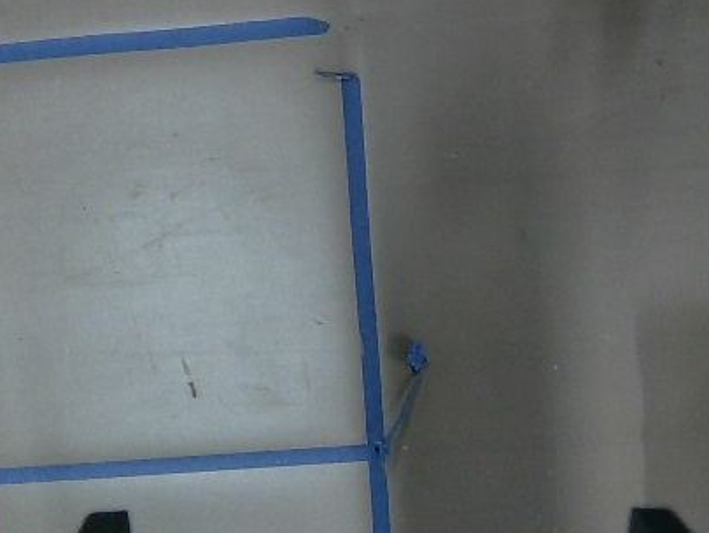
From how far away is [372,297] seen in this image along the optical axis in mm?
452

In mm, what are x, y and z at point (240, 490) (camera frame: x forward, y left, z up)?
(476, 66, -130)

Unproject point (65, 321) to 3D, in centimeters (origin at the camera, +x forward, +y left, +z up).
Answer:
(45.5, 16.3, -3.1)

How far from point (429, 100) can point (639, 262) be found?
14.4 cm

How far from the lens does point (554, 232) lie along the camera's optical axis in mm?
445

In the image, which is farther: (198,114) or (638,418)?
(638,418)

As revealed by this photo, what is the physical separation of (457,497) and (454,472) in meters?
0.015

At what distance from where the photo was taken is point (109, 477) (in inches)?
18.68

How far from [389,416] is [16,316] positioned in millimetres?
219

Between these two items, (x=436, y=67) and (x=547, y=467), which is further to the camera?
(x=547, y=467)

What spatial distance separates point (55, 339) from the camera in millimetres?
457

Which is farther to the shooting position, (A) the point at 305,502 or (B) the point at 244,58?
(A) the point at 305,502

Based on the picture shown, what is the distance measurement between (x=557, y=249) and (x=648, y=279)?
5.3 cm

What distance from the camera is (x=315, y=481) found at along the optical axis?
1.557 ft

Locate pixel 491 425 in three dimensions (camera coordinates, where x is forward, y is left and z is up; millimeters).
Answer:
(467, -77, -90)

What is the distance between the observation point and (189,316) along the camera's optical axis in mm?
454

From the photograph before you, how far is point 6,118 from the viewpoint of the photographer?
432mm

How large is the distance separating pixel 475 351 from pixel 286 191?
0.138 m

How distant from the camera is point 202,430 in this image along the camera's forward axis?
0.468m

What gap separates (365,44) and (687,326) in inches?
9.22

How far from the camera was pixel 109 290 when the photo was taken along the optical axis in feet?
1.480
